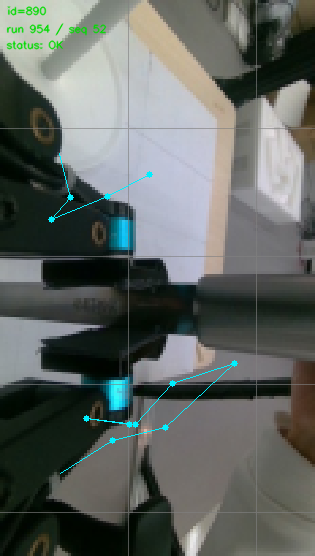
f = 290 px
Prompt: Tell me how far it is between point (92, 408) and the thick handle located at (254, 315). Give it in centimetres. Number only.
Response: 4.8

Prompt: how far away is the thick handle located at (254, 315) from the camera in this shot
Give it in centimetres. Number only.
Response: 7.8

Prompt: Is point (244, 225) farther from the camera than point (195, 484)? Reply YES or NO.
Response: YES

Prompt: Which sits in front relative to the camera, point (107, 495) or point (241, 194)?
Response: point (107, 495)

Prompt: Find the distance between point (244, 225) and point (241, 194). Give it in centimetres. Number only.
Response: 26.0

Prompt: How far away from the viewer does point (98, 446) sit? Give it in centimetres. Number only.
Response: 116.9

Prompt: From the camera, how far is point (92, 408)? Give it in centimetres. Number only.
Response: 6.7

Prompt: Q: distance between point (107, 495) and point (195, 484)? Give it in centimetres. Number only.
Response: 72.8

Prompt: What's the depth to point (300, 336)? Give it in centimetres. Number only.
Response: 7.6

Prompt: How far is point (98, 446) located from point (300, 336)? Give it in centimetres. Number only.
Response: 131.8

